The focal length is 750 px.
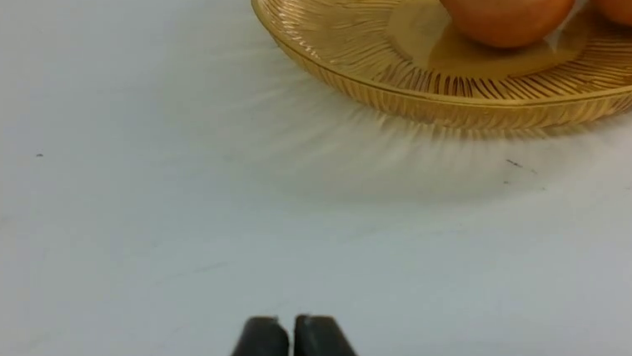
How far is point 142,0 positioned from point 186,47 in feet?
0.228

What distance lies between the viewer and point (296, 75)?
1.330 ft

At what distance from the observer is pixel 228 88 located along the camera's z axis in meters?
0.400

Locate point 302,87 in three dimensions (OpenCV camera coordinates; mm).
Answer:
(-7, -48, 397)

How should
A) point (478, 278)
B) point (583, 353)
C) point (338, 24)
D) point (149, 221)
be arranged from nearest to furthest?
point (583, 353) → point (478, 278) → point (149, 221) → point (338, 24)

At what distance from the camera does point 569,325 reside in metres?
0.276

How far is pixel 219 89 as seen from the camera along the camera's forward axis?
40.0 centimetres

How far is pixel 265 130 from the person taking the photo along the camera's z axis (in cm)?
37.1

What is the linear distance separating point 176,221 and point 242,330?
6.8 cm

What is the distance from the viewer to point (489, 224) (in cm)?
31.6

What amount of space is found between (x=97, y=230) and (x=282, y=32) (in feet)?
0.415

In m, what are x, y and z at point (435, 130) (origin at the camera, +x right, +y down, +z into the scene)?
(0.057, -0.023, 0.364)

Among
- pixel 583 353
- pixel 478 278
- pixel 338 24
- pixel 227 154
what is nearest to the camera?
pixel 583 353

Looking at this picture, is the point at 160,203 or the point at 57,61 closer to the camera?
the point at 160,203

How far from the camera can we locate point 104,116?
38.7cm

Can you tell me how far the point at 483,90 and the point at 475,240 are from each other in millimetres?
96

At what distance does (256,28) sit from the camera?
0.446 m

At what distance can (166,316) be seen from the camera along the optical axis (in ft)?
0.938

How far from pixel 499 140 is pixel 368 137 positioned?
6.0 centimetres

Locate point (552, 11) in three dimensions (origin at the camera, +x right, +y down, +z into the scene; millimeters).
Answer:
(112, -79, 366)

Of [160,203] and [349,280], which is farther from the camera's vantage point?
[160,203]

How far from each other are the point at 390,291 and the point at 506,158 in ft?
0.311
